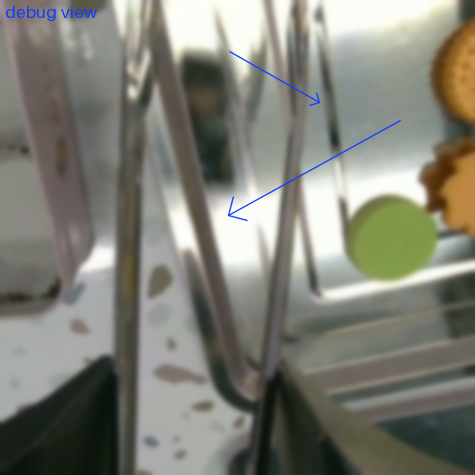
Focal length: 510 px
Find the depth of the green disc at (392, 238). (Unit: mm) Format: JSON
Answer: {"estimate_mm": 257}
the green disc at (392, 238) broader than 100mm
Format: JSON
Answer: {"estimate": false}
